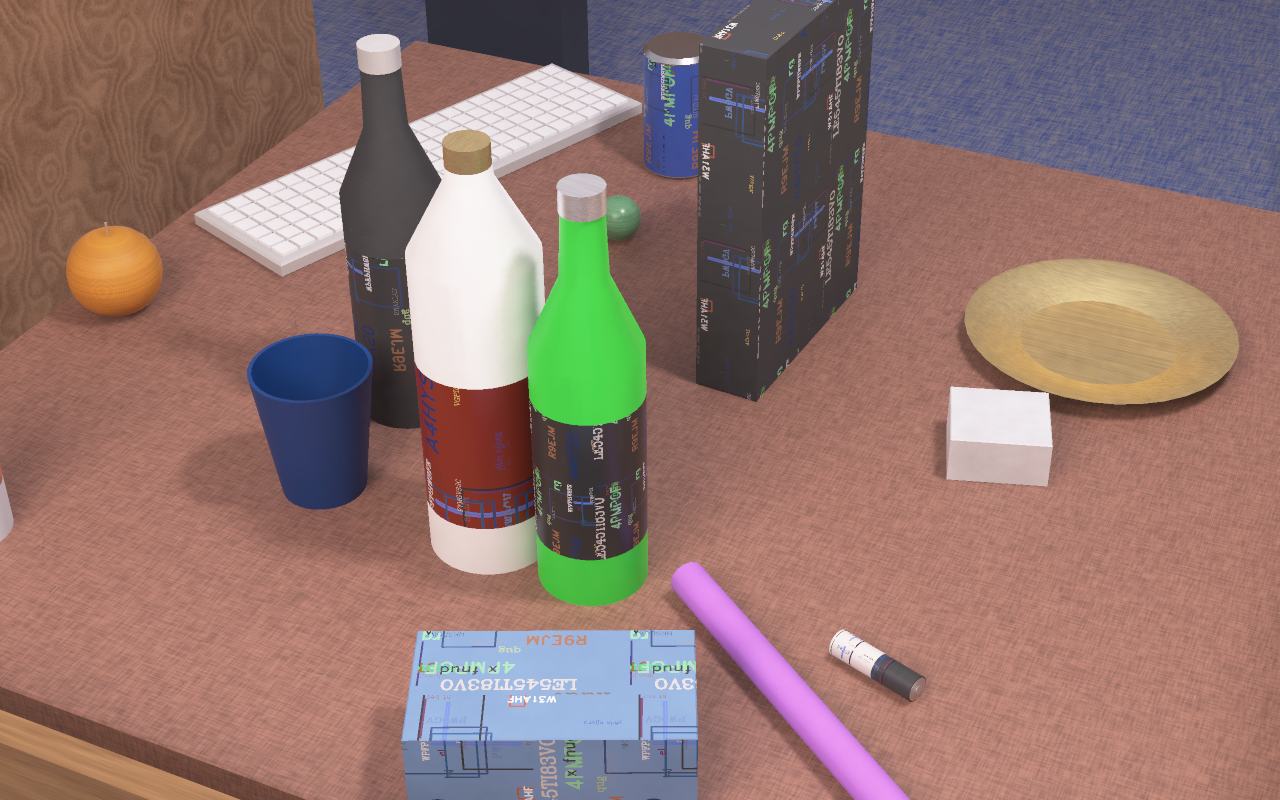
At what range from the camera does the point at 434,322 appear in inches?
48.40

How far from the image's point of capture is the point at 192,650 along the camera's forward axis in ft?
4.193

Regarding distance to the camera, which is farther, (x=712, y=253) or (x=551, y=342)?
(x=712, y=253)

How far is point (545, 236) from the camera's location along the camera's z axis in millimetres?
1718

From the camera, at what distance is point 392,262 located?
1.397 m

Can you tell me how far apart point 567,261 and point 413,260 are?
105 mm

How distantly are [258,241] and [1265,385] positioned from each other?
84.8 centimetres

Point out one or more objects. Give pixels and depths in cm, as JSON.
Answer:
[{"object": "keyboard", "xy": [508, 112], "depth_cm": 188.1}, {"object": "plate", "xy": [1101, 331], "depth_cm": 157.6}]

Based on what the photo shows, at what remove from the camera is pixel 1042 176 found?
1800 mm

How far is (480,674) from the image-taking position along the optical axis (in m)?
1.163

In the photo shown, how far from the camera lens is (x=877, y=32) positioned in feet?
12.981

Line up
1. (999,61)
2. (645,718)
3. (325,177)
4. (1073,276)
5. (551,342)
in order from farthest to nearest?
(999,61) → (325,177) → (1073,276) → (551,342) → (645,718)

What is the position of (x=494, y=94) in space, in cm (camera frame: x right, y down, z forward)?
(-14.3, -30.1, 191.4)

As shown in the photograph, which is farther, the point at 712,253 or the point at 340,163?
the point at 340,163

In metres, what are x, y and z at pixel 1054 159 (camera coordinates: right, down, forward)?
(0.747, -0.434, 3.500)

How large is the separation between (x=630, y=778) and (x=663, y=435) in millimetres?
388

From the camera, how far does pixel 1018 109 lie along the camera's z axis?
3.665 metres

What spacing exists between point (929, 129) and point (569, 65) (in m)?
0.683
